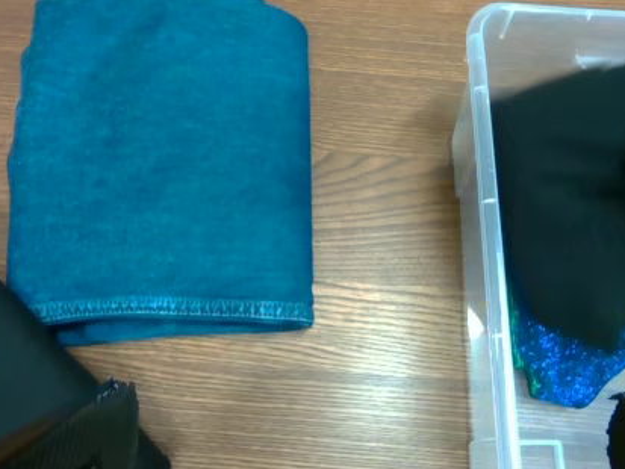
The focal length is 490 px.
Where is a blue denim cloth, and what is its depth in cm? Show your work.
Pixel: (162, 164)
Edges: (9, 166), (309, 161)
Apparent span = √((309 - 9)² + (166 - 161)²) = 300 px
Real span ≈ 22.2 cm
Distance from the camera = focal length × real span / apparent span = 490 × 22.2 / 300 = 36.3 cm
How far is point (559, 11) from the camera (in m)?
0.343
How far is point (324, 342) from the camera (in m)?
0.390
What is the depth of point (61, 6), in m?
0.398
